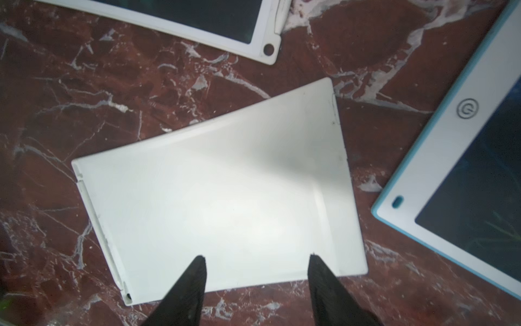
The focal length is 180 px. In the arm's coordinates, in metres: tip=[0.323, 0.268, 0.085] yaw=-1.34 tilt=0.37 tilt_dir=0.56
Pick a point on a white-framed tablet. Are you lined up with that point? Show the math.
White-framed tablet: at (449, 199)
Spot straight below the gripper: (267, 211)
Error right in the image: about 0.138 m
Error up in the image: about 0.020 m
Image right, in the arm's axes = (cos(yaw), sin(yaw)) = (cos(-1.34), sin(-1.34)) = (0.229, -0.973)
Image up, in the arm's axes = (-sin(yaw), cos(yaw)) = (0.973, 0.229)
Move = error right * image right + error up * image up = 0.138 * (0.229, -0.973) + 0.020 * (0.973, 0.229) = (0.051, -0.130) m
Target = tip + move = (0.323, 0.268) + (0.051, -0.130) = (0.374, 0.138) m
Length of the move = sqrt(0.051^2 + (-0.130)^2) = 0.140 m
Lined up (within 0.02 m)? 0.140 >= 0.02, so no
